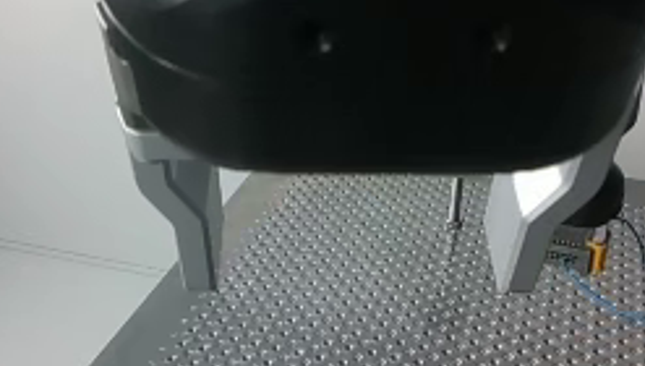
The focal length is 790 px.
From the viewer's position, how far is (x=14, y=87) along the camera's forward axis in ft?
5.82

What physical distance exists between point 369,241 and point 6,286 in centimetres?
137.1

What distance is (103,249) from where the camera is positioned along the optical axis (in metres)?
1.94

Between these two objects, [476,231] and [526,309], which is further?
[476,231]

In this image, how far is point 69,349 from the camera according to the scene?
1706 mm

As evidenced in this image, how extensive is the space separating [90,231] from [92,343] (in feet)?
1.05

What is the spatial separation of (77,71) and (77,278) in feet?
1.74

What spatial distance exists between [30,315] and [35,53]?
1.948ft

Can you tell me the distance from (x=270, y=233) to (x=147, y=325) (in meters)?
0.18

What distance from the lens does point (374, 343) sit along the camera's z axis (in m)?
0.68

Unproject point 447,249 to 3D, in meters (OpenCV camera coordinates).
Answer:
(0.128, 0.068, 0.809)

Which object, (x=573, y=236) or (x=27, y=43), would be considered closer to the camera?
(x=573, y=236)

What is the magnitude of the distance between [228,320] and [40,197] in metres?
1.35

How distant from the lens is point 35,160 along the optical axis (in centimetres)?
186.1

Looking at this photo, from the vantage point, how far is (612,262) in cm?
78.9

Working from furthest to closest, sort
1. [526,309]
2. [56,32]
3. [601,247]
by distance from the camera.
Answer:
[56,32] → [526,309] → [601,247]

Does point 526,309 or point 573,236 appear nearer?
point 573,236

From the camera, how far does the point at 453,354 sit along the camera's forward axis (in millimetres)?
670

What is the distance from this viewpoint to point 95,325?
177.2cm

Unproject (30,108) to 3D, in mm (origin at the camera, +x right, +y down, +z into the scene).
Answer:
(-660, -167, 1790)

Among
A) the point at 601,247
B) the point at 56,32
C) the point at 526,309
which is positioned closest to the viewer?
the point at 601,247

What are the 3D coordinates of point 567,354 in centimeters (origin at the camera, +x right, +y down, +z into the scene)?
(20.7, 14.5, 67.0)

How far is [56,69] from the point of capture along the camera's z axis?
1718 mm
